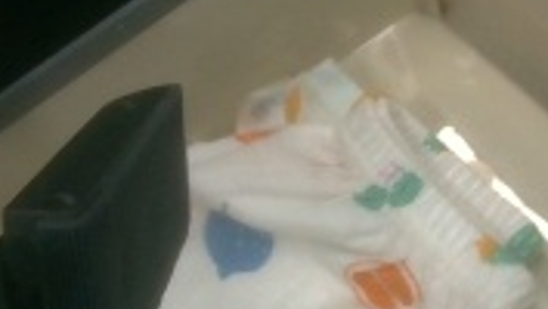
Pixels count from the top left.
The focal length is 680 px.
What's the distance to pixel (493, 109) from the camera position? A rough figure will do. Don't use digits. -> two hundred sixty-six millimetres
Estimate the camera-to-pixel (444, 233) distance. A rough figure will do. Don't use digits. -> two hundred twenty-four millimetres
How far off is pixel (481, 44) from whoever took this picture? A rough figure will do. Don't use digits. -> two hundred seventy-nine millimetres
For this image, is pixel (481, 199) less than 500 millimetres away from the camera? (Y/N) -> Y
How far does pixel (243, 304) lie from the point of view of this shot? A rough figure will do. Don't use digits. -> two hundred fifty-five millimetres
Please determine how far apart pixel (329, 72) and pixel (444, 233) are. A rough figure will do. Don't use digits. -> eighty-nine millimetres
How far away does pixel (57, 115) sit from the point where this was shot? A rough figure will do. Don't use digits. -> two hundred fifty-seven millimetres
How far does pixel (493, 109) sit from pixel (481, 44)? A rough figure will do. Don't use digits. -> thirty-two millimetres
